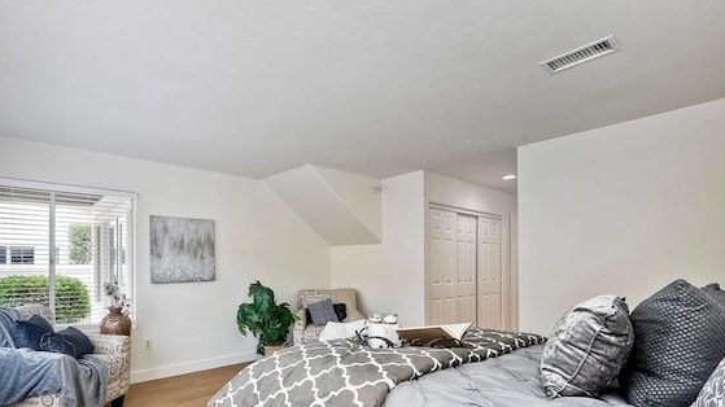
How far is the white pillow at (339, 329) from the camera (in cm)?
224.4
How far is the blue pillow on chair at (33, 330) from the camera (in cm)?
285.0
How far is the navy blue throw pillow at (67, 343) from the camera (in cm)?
293.7
